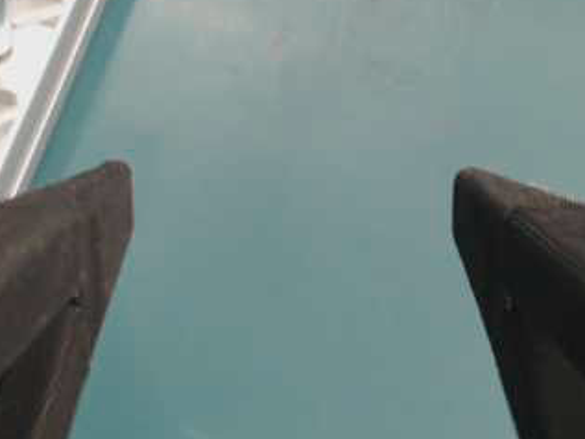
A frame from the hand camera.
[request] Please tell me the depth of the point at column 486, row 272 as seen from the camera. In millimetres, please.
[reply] 153
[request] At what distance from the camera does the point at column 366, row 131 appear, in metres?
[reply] 0.311
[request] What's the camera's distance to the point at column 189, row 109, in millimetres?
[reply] 307
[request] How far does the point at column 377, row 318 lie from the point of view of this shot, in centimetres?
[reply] 28.5
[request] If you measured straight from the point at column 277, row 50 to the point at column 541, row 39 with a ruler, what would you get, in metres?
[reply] 0.077
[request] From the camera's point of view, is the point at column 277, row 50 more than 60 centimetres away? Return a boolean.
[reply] False
